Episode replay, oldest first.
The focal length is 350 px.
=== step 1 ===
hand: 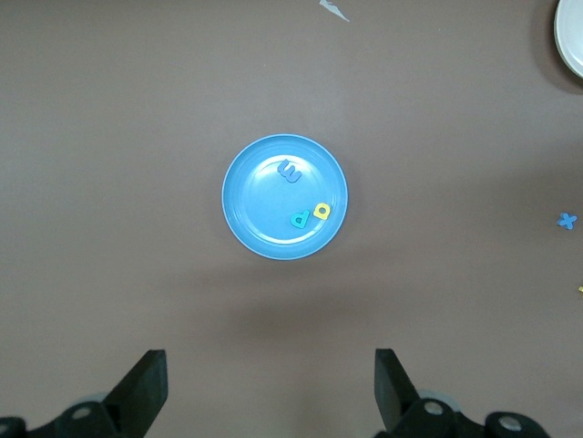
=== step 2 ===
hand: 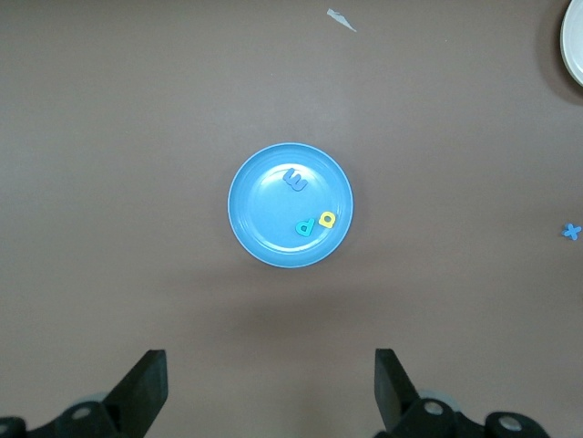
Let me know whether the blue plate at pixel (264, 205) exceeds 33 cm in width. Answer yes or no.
no
